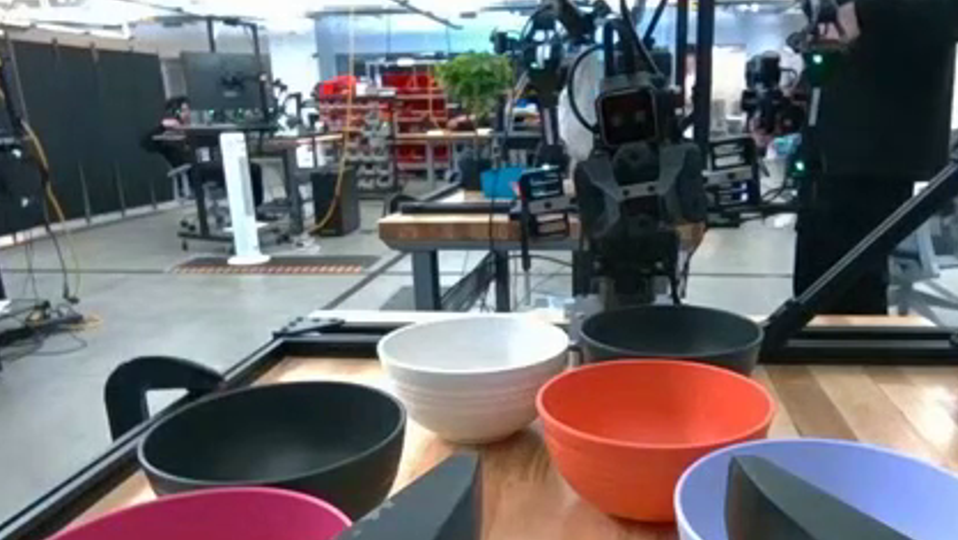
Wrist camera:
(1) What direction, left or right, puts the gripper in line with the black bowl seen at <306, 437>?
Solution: Left
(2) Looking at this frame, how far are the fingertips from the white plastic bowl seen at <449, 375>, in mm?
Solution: About 432 mm
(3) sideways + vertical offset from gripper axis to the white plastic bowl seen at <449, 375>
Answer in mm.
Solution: 84 mm to the left, then 136 mm down
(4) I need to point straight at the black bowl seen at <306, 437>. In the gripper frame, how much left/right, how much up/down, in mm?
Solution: 178 mm to the left, then 166 mm down
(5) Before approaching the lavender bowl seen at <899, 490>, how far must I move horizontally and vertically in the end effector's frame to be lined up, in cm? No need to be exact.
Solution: 17 cm to the right, then 14 cm down
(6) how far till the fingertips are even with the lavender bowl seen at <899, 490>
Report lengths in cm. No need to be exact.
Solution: About 24 cm
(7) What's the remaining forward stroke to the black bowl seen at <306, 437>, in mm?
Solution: About 363 mm
